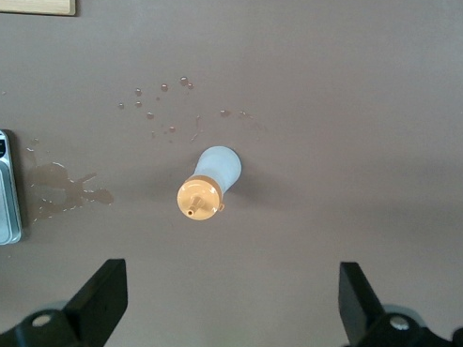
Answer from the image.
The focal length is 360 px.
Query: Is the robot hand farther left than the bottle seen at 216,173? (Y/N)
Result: N
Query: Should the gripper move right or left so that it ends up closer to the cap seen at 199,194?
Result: left
